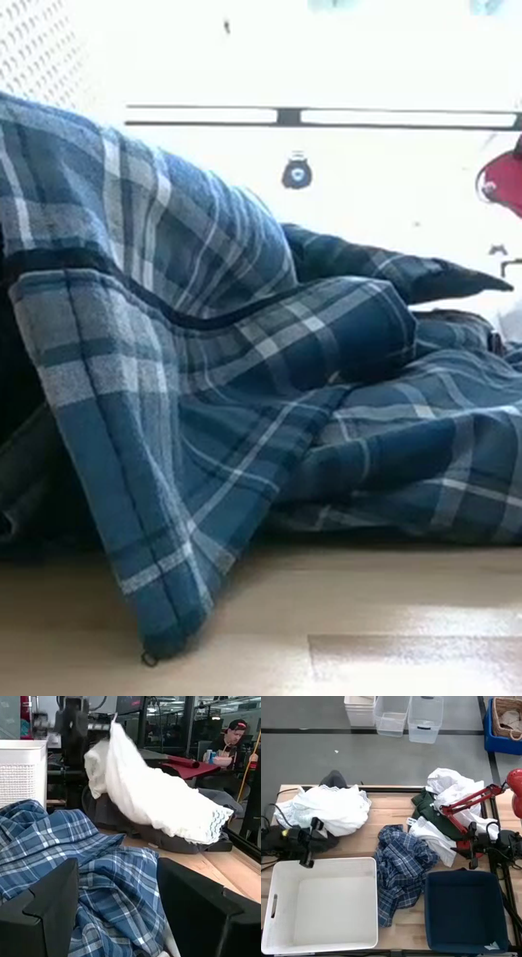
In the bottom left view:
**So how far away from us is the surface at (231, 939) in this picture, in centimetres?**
6.1 cm

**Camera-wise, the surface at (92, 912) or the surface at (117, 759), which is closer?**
the surface at (92, 912)

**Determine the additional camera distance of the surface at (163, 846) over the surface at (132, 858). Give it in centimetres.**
22.2 cm

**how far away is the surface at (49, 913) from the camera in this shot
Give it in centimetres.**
5.8 cm

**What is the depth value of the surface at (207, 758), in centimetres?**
324.5 cm

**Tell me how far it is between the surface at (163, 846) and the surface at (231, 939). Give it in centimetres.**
47.9 cm

